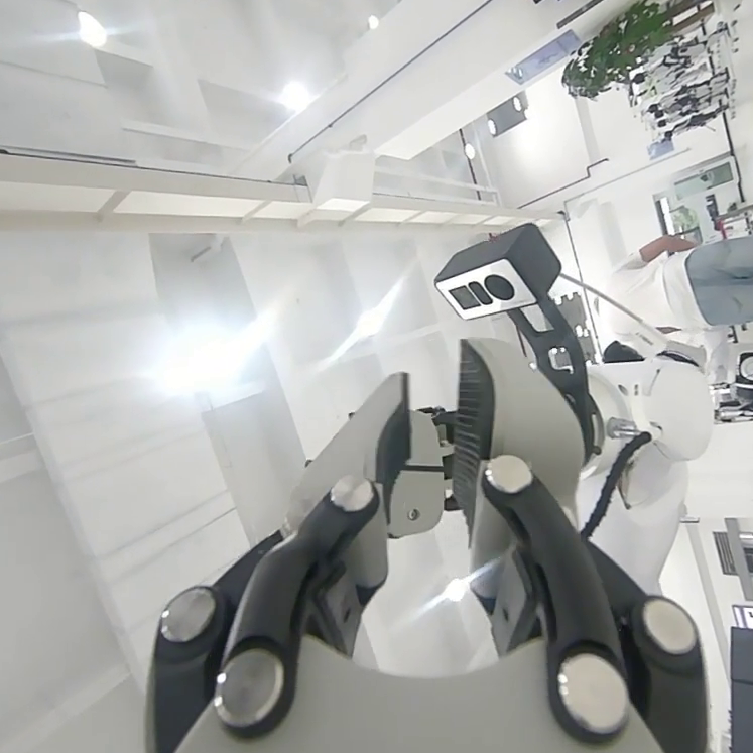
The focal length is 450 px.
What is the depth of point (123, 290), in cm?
452.3
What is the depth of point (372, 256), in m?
6.430
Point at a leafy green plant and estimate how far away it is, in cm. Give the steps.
Position in the image: (604, 63)
Edge pixels: (599, 30), (634, 69)
Apparent size = sqrt((634 - 599)^2 + (69 - 30)^2) = 52 px
Real size: about 53.7 cm
Distance from the camera = focal length * real size / apparent size = 450 * 53.7 / 52 = 464.7 cm
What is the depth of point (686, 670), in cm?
6.3
